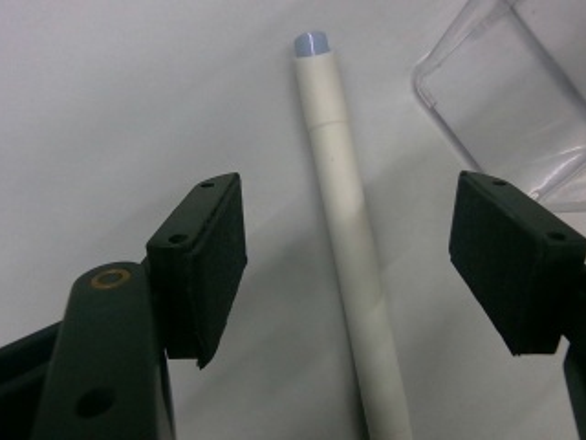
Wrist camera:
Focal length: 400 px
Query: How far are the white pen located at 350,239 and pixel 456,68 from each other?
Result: It's about 2.7 inches.
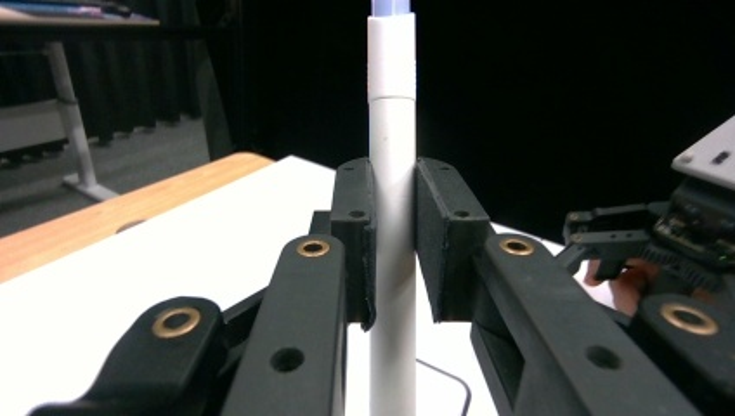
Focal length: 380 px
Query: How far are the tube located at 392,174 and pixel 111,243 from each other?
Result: It's about 14.2 inches.
